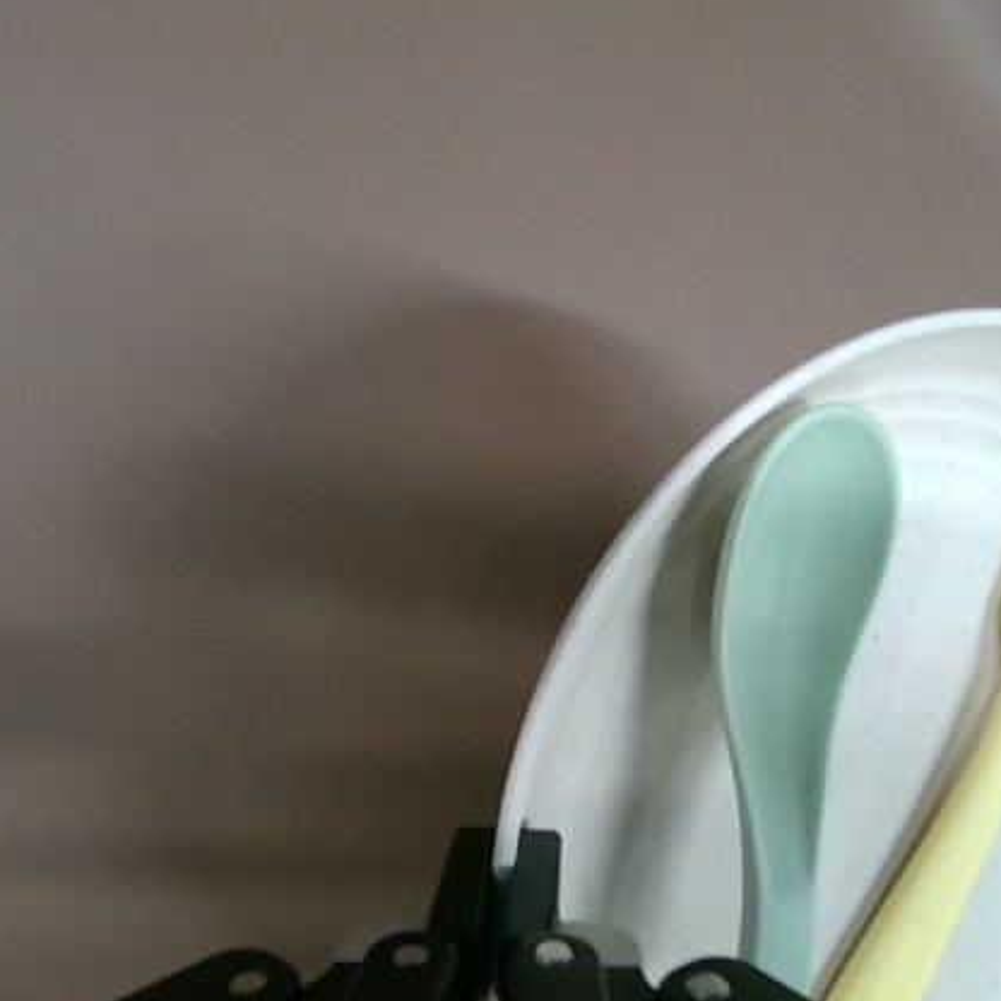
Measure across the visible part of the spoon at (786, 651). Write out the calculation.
Physical size ≈ 9.0 cm
Edge pixels: (743, 889), (832, 406)
Apparent size = √((832 − 743)² + (889 − 406)²) = 491 px
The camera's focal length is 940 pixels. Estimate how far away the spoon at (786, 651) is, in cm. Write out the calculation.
Depth = focal length × physical size / apparent size = 940 × 9.0 / 491 = 17.2 cm
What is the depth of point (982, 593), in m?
0.198
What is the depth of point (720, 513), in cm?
16.4
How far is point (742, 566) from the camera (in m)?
0.160
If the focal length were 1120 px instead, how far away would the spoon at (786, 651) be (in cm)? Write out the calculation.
Depth = focal length × physical size / apparent size = 1120 × 9.0 / 491 = 20.5 cm
